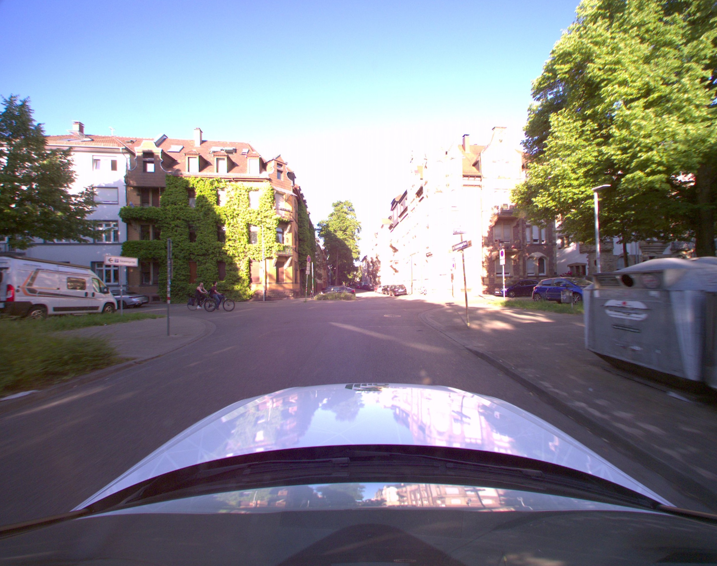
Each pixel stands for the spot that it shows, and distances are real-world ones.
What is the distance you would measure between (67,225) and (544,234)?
39.1m

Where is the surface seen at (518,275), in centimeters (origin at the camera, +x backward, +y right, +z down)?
(-2831, 1637, -61)

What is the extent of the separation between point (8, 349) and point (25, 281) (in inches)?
371

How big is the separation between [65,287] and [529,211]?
76.6 ft

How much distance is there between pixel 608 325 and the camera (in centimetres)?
386

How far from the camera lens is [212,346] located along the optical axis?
6.77 m

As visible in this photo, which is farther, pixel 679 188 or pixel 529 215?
pixel 529 215

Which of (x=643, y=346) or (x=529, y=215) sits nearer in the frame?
(x=643, y=346)

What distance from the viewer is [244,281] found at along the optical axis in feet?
81.3

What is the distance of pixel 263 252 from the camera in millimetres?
25102

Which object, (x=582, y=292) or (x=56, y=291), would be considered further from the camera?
(x=56, y=291)

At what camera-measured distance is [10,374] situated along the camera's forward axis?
12.1ft

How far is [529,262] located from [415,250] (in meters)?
12.9

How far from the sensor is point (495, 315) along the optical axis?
10.5 metres

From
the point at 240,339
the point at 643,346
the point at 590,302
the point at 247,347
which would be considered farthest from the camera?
the point at 240,339

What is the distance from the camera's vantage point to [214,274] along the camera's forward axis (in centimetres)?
2449

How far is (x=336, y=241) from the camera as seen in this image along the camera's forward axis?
4691 cm

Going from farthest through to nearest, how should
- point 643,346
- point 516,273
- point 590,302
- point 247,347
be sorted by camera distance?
point 516,273 → point 247,347 → point 590,302 → point 643,346

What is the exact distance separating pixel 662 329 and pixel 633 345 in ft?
1.51

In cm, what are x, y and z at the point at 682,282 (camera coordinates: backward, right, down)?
(-302, 360, 1)

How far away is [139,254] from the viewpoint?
23.0m

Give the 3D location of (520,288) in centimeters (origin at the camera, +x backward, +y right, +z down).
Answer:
(-2452, 1434, 61)

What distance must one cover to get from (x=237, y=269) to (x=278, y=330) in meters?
18.7
